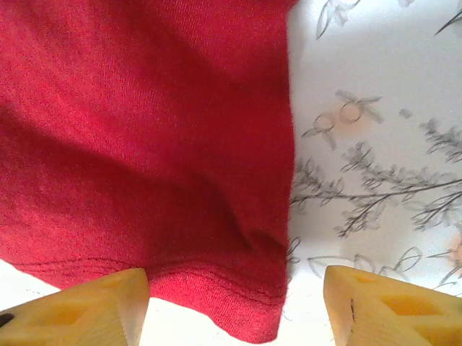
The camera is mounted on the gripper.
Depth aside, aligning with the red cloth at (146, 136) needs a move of 32 millimeters left and 40 millimeters up.
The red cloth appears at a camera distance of 102 millimeters.
